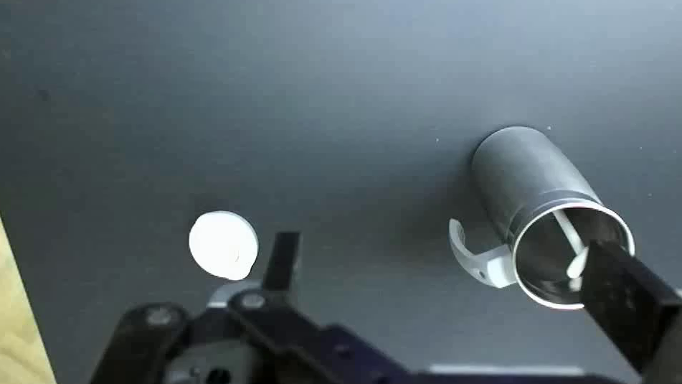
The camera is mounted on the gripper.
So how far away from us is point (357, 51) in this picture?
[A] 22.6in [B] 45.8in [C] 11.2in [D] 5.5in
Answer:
[A]
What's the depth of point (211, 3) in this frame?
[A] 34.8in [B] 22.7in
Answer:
[B]
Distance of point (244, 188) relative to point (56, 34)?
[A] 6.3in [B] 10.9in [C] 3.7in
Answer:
[B]
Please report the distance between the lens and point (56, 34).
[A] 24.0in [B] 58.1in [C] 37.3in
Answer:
[A]
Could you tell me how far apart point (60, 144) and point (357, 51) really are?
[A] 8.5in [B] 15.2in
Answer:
[B]
